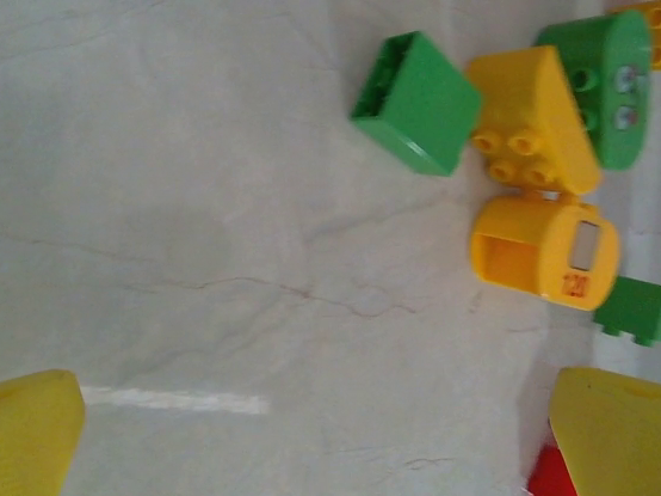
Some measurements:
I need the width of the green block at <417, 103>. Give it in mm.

41

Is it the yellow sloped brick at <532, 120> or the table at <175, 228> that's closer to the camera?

table

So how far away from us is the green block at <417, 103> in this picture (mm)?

145

